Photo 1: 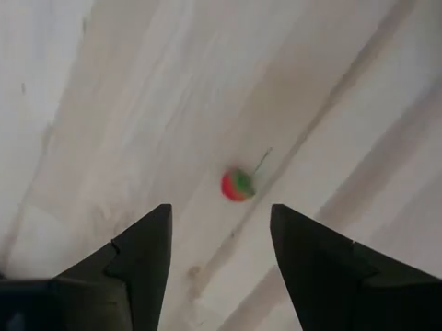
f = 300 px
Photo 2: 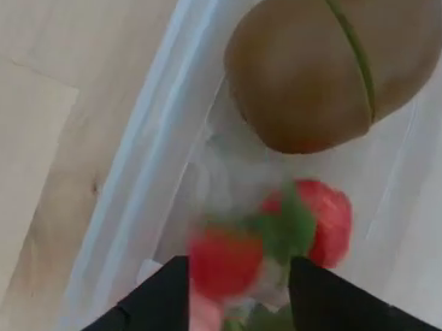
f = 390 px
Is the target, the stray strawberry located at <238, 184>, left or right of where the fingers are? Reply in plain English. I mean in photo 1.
right
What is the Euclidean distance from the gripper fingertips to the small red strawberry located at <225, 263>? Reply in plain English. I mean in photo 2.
Estimated at 0.4 inches.
